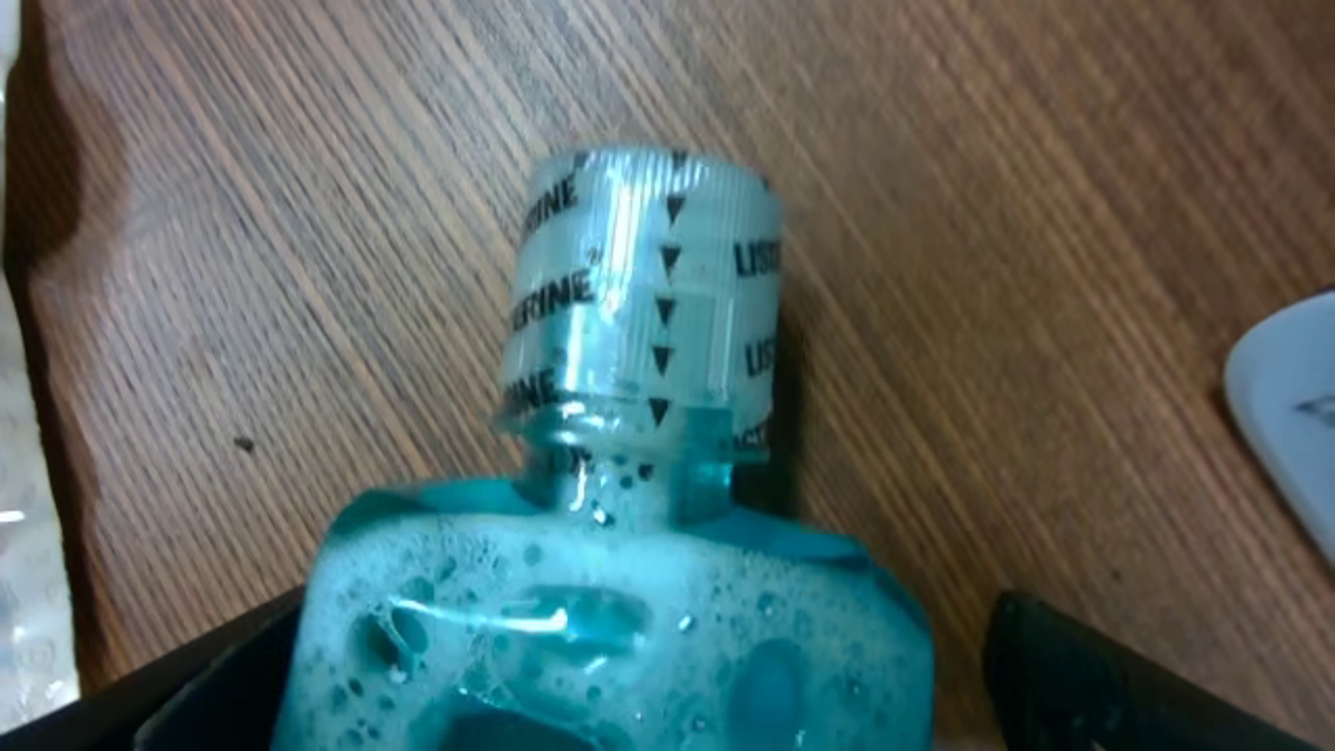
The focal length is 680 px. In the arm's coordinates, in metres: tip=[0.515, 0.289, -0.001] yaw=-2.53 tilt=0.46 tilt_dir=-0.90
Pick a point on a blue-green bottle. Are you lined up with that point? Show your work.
Blue-green bottle: at (605, 624)
Spot straight below the gripper: (659, 622)
Offset right in the image ≈ -0.004 m
Offset up in the image ≈ 0.009 m
Image right, in the arm's axes = (cos(yaw), sin(yaw)) = (cos(-2.53), sin(-2.53)) = (-0.819, -0.574)
Image up, in the arm's axes = (-sin(yaw), cos(yaw)) = (0.574, -0.819)
Move = offset right × image right + offset up × image up = -0.004 × (-0.819, -0.574) + 0.009 × (0.574, -0.819) = (0.008, -0.005) m
Target = tip + move = (0.515, 0.289) + (0.008, -0.005) = (0.523, 0.284) m
Length of the move = √(0.008² + (-0.005)²) = 0.009 m
Lined up (within 0.02 m)? 0.009 < 0.02, so yes
